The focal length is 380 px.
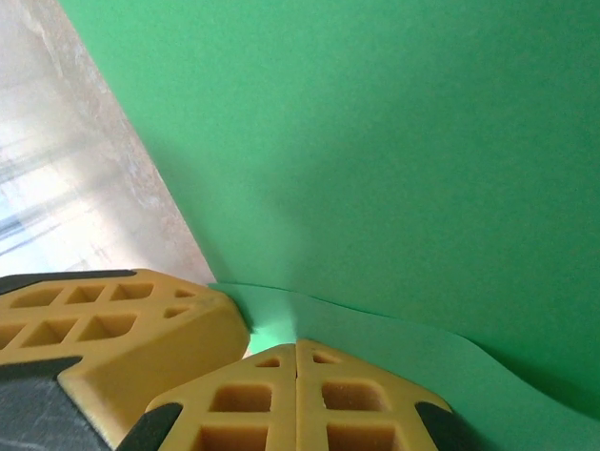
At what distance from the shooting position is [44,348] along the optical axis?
76mm

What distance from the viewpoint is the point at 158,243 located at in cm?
13.3

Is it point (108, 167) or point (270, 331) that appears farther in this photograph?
point (108, 167)

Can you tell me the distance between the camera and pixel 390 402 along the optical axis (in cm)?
6.4

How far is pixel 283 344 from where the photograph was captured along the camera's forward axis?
88 millimetres

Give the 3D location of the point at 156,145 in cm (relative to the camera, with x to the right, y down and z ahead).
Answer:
(-3.5, -1.9, 9.0)

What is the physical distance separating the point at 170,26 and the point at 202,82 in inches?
0.40

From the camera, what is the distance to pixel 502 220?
42 mm

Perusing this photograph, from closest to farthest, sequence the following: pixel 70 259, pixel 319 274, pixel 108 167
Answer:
pixel 319 274 < pixel 108 167 < pixel 70 259

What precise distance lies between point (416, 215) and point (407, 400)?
3.4 cm

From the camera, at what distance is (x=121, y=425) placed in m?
0.07

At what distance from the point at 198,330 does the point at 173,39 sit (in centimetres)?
6.1

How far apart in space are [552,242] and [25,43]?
0.15 meters

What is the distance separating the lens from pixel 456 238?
47 millimetres

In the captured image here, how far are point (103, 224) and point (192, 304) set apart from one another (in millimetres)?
108

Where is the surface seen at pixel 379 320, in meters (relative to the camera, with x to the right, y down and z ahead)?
(0.014, 0.017, 0.067)

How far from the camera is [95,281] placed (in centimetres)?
10.5

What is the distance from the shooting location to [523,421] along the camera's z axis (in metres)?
0.05

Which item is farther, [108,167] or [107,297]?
[108,167]

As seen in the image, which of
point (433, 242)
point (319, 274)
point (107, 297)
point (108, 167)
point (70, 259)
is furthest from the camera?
point (70, 259)

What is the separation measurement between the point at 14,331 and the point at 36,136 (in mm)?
129

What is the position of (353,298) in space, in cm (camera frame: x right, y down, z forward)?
(1.0, 1.3, 6.9)

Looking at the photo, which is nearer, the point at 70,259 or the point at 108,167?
the point at 108,167
